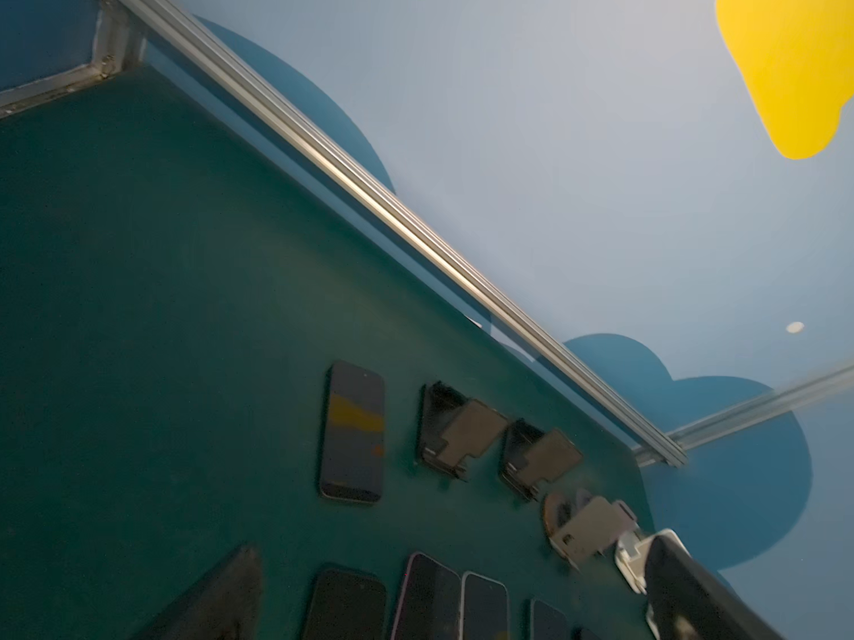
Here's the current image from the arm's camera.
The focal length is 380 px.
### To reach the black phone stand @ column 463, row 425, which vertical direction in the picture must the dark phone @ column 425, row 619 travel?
Up

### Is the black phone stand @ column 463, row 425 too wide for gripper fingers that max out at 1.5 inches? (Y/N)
Y

